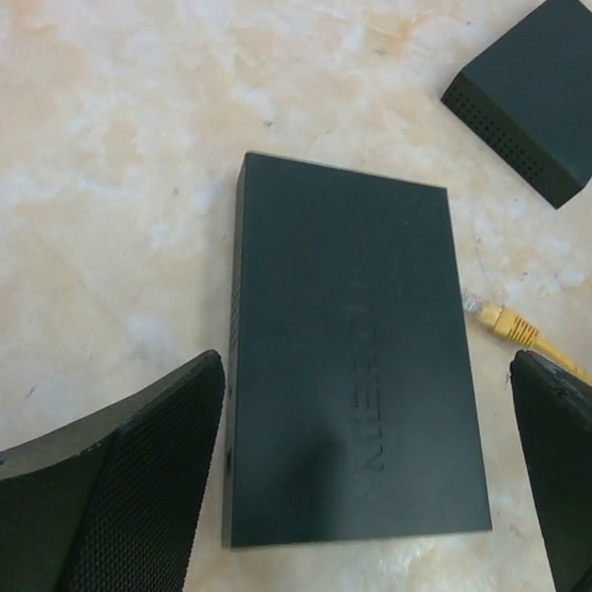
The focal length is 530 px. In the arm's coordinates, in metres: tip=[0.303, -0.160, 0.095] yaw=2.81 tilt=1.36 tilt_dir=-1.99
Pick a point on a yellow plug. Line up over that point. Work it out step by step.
Yellow plug: at (492, 315)
Spot straight below the gripper: (314, 414)
Error right in the picture ≈ 0.092 m
Error up in the picture ≈ 0.061 m
Picture right, in the arm's axes = (cos(yaw), sin(yaw)) = (cos(2.81), sin(2.81)) = (-0.946, 0.326)
Picture up, in the arm's axes = (-sin(yaw), cos(yaw)) = (-0.326, -0.946)
Move = error right × picture right + error up × picture up = 0.092 × (-0.946, 0.326) + 0.061 × (-0.326, -0.946) = (-0.107, -0.028) m
Goal = tip + move = (0.303, -0.160) + (-0.107, -0.028) = (0.196, -0.188) m
Length of the move = √((-0.107)² + (-0.028)²) = 0.111 m
Lined up to begin with (within 0.02 m)? 0.111 ≥ 0.02, so no
